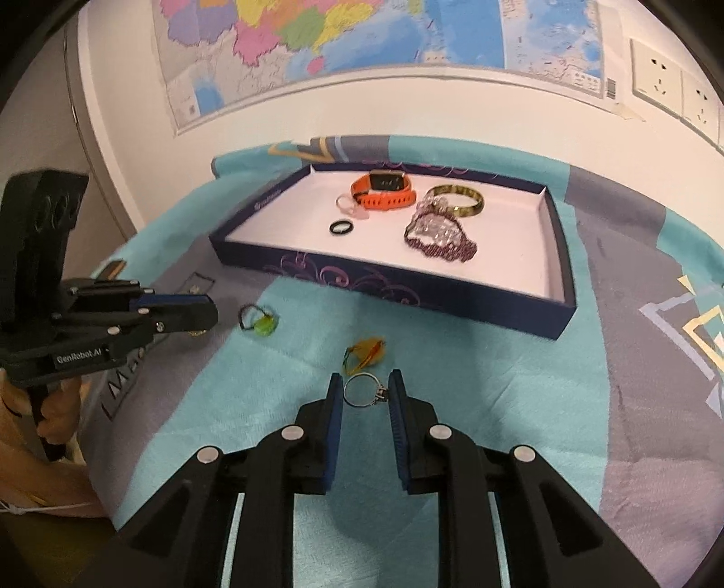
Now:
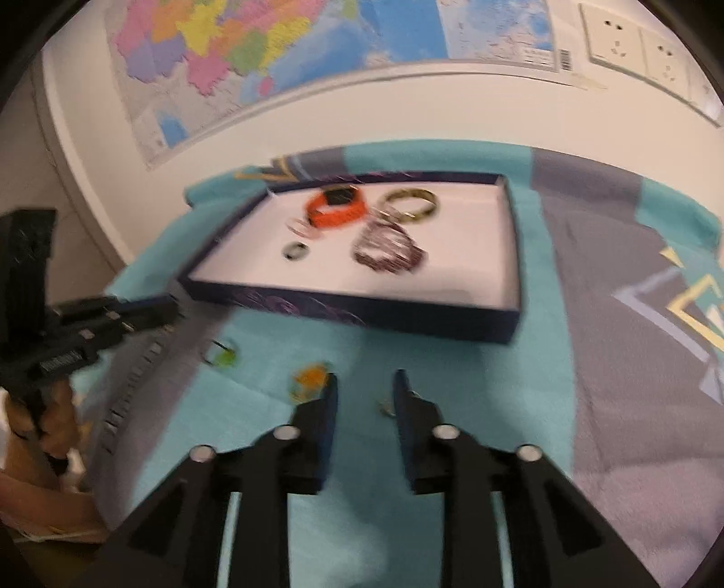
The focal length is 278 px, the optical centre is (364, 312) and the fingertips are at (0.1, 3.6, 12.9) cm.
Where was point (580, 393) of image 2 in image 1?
[613, 388]
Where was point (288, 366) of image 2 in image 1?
[335, 338]
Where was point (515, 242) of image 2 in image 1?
[562, 247]
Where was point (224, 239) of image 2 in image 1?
[262, 207]
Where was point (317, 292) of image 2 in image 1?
[372, 263]
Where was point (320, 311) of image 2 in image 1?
[373, 285]
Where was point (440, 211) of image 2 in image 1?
[484, 210]
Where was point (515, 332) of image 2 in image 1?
[562, 325]
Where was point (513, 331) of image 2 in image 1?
[561, 324]
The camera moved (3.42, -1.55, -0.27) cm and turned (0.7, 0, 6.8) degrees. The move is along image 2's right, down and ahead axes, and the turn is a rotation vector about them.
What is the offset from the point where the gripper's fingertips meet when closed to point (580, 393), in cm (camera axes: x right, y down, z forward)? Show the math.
Match in image 1: (613, 388)
Lens distortion: too large to triangulate
Estimated depth ≈ 11.5 cm
Right of the camera ≈ 12.1 cm
Down from the camera ≈ 4.5 cm
Offset = (right, down, depth) - fingertips = (12.1, 4.5, 11.5) - (0.1, 3.6, 12.9) = (12.0, 0.9, -1.4) cm
Between the fingers? no
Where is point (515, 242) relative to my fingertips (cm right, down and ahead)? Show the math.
Match in image 1: (562, 247)
Lens distortion: too large to triangulate
Estimated depth ≈ 16.8 cm
Right of the camera ≈ 10.5 cm
Down from the camera ≈ -4.9 cm
Offset = (right, down, depth) - fingertips = (10.5, -4.9, 16.8) - (0.1, 3.6, 12.9) = (10.4, -8.5, 3.9) cm
Between the fingers? no
